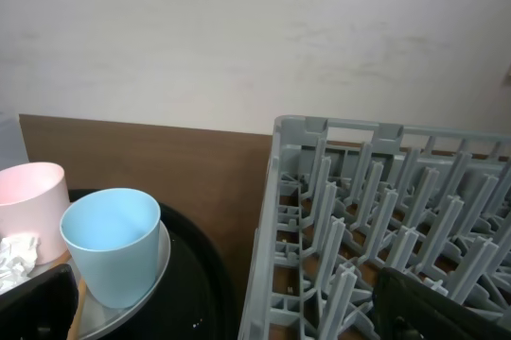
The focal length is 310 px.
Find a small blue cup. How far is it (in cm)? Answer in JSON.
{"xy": [111, 221], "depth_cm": 27.8}
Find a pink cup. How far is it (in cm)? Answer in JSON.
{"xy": [28, 212], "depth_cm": 26.7}
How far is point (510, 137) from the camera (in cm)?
37.9
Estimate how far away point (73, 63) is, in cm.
63.0
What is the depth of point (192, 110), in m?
0.631
